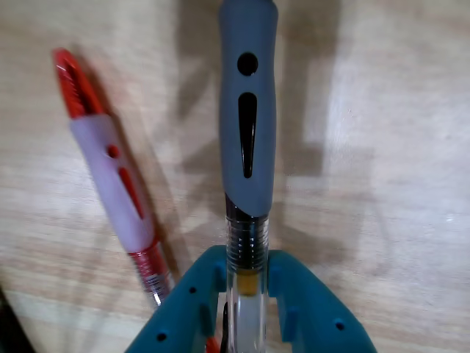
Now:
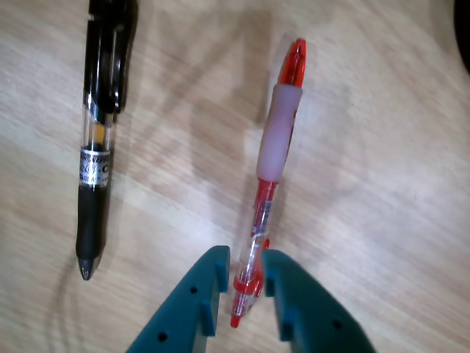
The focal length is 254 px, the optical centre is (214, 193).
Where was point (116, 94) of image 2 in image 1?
moved
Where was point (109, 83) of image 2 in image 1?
moved
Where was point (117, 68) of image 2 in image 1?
moved
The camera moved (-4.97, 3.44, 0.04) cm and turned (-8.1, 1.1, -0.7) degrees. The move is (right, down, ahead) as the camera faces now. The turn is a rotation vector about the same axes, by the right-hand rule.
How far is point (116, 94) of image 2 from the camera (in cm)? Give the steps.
In image 1: it moved, so can't triangulate
Depth ~ 13.2 cm
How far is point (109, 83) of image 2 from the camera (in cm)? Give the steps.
In image 1: it moved, so can't triangulate
Depth ~ 12.9 cm
